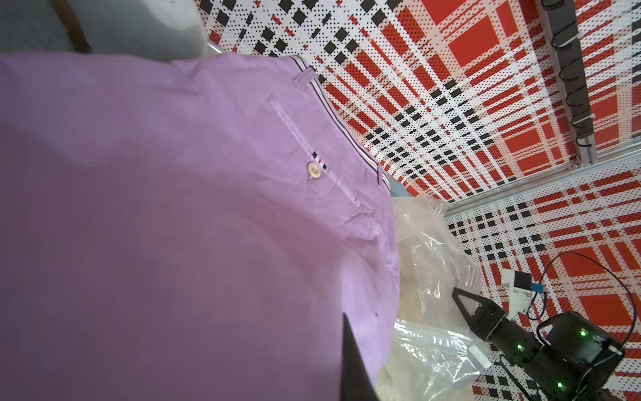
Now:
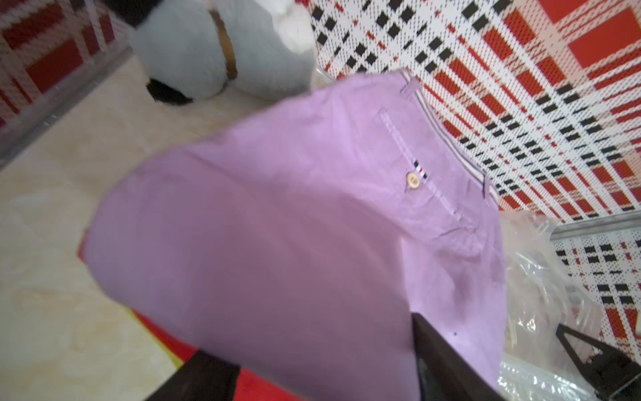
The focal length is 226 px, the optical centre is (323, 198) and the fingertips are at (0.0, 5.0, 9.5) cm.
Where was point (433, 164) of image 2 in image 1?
[331, 155]
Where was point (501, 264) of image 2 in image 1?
[394, 244]
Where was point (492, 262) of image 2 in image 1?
[387, 243]
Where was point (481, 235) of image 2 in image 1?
[377, 218]
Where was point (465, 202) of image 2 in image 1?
[362, 189]
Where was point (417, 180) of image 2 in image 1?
[318, 171]
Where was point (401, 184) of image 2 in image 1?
[303, 175]
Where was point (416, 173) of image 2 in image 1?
[316, 164]
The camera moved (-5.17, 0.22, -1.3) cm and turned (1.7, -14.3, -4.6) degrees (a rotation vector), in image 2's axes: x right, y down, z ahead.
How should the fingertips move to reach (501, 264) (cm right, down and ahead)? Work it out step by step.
In image 1: (394, 244)
Lens distortion: small
With the camera's turn undone = (394, 244) rotated by (-1.7, 14.3, 4.6) degrees = (459, 266)
Disparity in x = 459 - 501 = -42 px
Pixels from centre = 459 - 323 = 136 px
Depth = (focal length * move right - pixels from centre * move ahead) / disparity = (226 * (-5.17) - 136 * (-1.3)) / (-42) = (-1168.42 - (-176.8)) / (-42) = -991.62 / (-42) = 23.6 cm
Right of the camera: about 18.6 cm
Down from the camera: about 6.5 cm
From the fingertips = (right, down, depth) - fingertips = (18.6, 6.5, 23.6) - (0.0, 5.0, 9.5) = (18.6, 1.5, 14.1) cm
If I closed now, would that point be between the fingertips? no
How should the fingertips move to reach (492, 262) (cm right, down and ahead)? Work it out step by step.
In image 1: (387, 243)
Lens distortion: small
With the camera's turn undone = (387, 243) rotated by (-1.7, 14.3, 4.6) degrees = (450, 263)
Disparity in x = 450 - 492 = -42 px
Pixels from centre = 450 - 323 = 127 px
Depth = (focal length * move right - pixels from centre * move ahead) / disparity = (226 * (-5.17) - 127 * (-1.3)) / (-42) = (-1168.42 - (-165.1)) / (-42) = -1003.32 / (-42) = 23.9 cm
Right of the camera: about 17.9 cm
Down from the camera: about 6.4 cm
From the fingertips = (right, down, depth) - fingertips = (17.9, 6.4, 23.9) - (0.0, 5.0, 9.5) = (17.9, 1.4, 14.4) cm
If I closed now, would that point be between the fingertips? no
